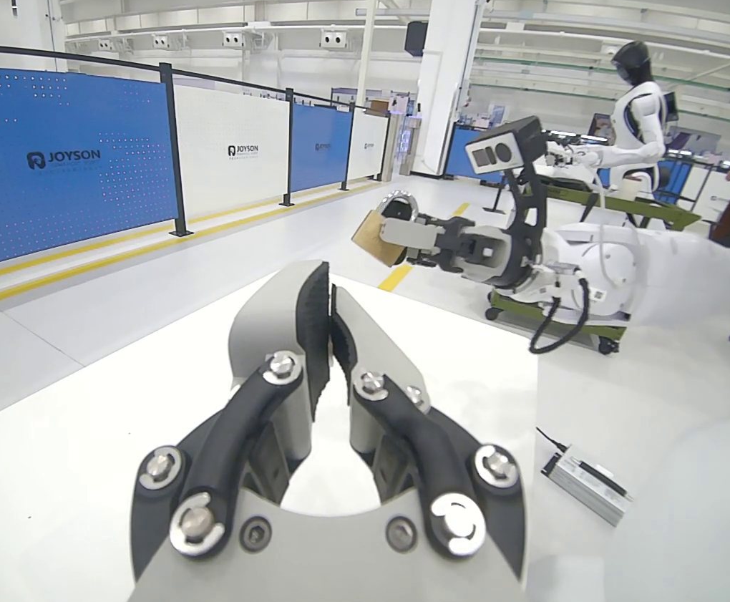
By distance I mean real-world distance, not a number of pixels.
| distance the spot at <190, 306> to the spot at <381, 119> | 439 cm |
| distance the spot at <310, 109> to the spot at <155, 358> | 378 cm |
| distance the spot at <157, 102> to the spot at <621, 304> | 266 cm |
| camera-to-spot at <157, 102> distance | 205 cm |
| depth separation the spot at <155, 358> to the spot at <310, 109> | 309 cm |
